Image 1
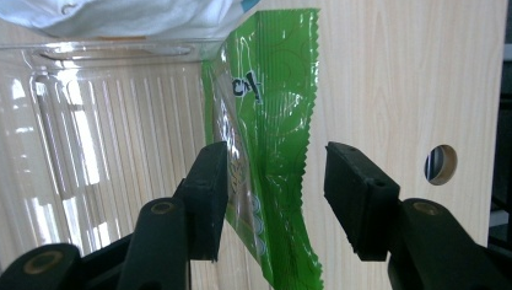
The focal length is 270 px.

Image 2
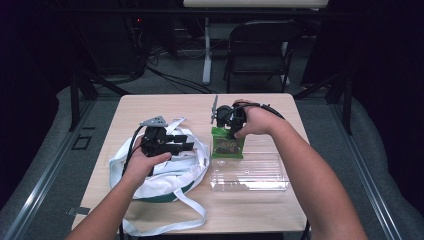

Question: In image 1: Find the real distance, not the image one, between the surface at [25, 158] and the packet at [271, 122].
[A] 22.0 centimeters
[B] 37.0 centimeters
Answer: A

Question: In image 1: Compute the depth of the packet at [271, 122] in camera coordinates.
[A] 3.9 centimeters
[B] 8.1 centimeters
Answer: B

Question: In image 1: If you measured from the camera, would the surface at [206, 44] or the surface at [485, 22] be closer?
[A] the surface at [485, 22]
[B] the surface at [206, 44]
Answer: B

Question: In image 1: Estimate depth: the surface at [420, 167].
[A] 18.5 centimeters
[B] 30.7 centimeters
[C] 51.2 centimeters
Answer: B

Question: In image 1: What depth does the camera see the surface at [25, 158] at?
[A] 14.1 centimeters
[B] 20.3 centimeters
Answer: B

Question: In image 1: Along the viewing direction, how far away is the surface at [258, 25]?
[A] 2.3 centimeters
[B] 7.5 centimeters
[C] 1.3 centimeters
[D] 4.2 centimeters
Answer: B

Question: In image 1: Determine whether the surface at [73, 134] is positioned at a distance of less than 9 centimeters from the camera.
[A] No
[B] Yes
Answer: A

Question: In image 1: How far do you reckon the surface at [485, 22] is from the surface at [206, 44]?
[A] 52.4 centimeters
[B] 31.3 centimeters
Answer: B

